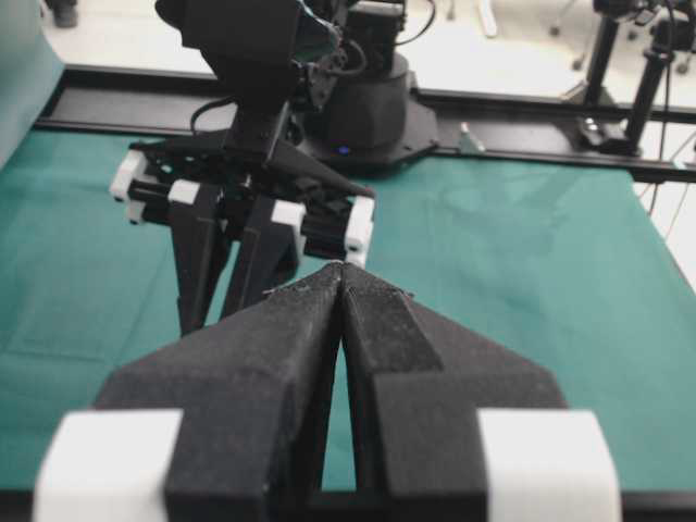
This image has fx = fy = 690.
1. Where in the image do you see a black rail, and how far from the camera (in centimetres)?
(522, 109), 88.2 cm
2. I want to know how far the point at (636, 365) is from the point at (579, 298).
7.9 cm
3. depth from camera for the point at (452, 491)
5.1 cm
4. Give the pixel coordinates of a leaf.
not in view
